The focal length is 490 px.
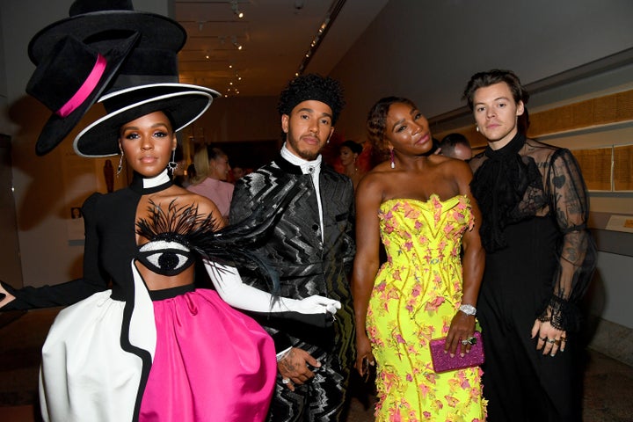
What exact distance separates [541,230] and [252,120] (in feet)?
53.4

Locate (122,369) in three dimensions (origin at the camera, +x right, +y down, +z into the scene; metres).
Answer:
(-0.58, 0.48, 1.48)

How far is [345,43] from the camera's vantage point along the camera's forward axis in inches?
460

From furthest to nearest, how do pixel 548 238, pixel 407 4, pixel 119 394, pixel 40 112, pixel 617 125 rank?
pixel 407 4, pixel 40 112, pixel 617 125, pixel 548 238, pixel 119 394

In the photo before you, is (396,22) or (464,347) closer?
(464,347)

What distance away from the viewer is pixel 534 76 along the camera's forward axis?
4477 mm

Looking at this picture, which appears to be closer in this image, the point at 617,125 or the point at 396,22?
the point at 617,125

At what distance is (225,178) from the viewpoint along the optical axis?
5879 millimetres

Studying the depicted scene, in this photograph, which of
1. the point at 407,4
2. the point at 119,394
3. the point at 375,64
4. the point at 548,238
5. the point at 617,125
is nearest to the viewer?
the point at 119,394

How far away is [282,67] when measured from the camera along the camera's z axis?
1323 cm

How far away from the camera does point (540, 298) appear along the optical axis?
2.13 m

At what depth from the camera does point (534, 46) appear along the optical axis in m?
4.49

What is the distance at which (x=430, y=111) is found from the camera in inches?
275

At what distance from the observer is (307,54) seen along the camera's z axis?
39.4ft

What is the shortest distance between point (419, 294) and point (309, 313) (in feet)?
2.56

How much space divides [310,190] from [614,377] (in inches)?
122

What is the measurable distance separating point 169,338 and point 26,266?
5759 millimetres

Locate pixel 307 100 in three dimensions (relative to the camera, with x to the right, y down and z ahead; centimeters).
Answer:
(-4, -49, 217)

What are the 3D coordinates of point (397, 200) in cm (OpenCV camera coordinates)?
(38, -5, 231)

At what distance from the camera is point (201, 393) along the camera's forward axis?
1509 millimetres

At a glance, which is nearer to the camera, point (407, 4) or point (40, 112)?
point (40, 112)

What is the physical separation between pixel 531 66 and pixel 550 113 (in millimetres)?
512

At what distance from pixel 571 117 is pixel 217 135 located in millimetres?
14615
